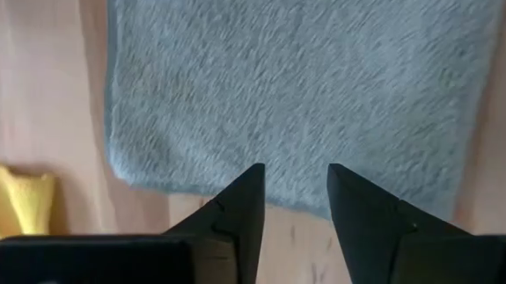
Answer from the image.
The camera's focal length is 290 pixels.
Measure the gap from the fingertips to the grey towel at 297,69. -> 4.7 cm.
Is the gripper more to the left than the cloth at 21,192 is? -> No.
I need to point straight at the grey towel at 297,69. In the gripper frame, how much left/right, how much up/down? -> 0.1 cm left, 3.7 cm up.
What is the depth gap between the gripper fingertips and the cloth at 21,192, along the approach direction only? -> 4.1 cm.
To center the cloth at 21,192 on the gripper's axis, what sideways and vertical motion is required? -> 15.4 cm left, 3.4 cm down.
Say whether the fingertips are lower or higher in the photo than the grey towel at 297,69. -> Lower.
